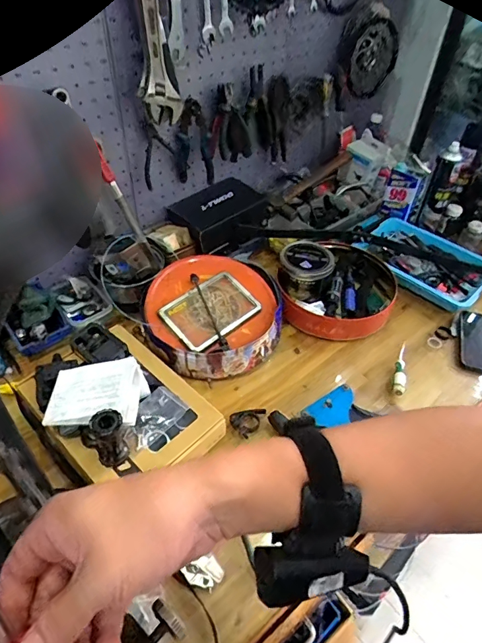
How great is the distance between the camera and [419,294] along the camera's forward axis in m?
1.058

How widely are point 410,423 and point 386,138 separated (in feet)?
4.099

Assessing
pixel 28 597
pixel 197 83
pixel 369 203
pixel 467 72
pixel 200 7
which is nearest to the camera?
pixel 28 597

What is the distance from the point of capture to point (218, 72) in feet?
2.980

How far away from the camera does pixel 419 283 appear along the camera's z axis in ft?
3.458

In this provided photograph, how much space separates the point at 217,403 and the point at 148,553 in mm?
628

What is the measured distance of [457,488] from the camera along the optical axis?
0.866ft

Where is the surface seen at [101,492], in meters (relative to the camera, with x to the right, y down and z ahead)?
(-0.077, 0.094, 0.236)

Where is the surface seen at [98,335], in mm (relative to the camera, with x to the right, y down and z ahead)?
(-276, 28, 832)

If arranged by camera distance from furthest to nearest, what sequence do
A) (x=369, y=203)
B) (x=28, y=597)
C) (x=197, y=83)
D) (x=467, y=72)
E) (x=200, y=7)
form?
(x=369, y=203) > (x=467, y=72) > (x=197, y=83) > (x=200, y=7) > (x=28, y=597)

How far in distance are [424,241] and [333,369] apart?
1.702ft

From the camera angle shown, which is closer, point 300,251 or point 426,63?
point 300,251

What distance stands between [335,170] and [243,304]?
611mm

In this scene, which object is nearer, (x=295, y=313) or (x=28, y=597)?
(x=28, y=597)

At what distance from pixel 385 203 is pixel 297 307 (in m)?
0.502

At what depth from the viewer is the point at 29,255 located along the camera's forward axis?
2.947 ft

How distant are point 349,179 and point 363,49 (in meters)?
0.324

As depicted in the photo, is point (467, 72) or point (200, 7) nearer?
point (200, 7)

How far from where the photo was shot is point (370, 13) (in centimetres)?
100.7

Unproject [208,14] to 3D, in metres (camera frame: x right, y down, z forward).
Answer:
(-0.060, -0.563, 0.787)

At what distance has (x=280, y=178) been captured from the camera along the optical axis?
120.1 cm

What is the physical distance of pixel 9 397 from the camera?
78.8cm

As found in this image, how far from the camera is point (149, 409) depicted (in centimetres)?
74.4
